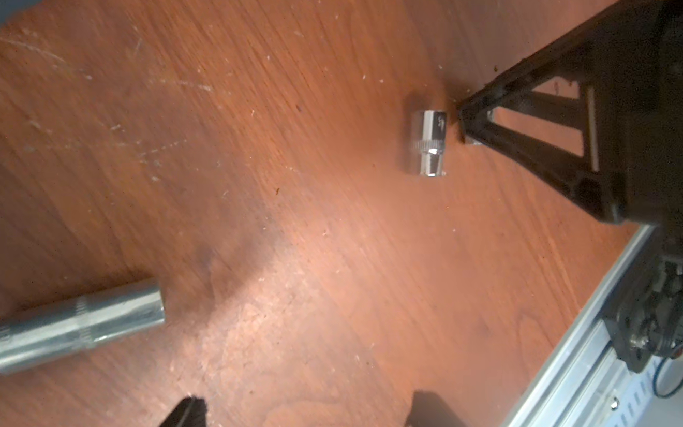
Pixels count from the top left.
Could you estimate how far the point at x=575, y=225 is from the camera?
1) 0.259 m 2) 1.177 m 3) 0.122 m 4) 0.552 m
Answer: 1)
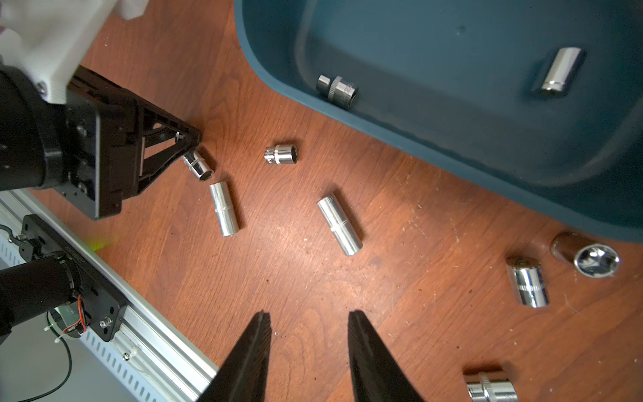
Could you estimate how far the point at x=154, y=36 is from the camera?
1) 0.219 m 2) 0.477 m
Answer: 1)
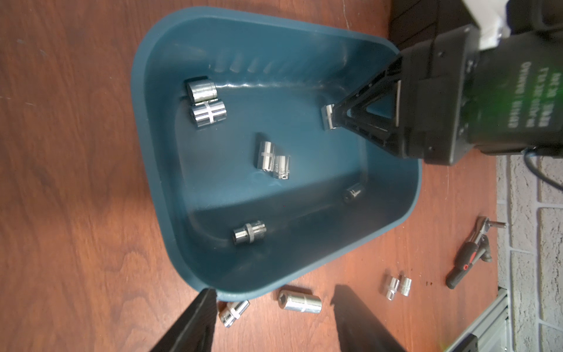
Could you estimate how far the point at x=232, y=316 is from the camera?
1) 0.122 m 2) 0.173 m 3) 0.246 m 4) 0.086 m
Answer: 2)
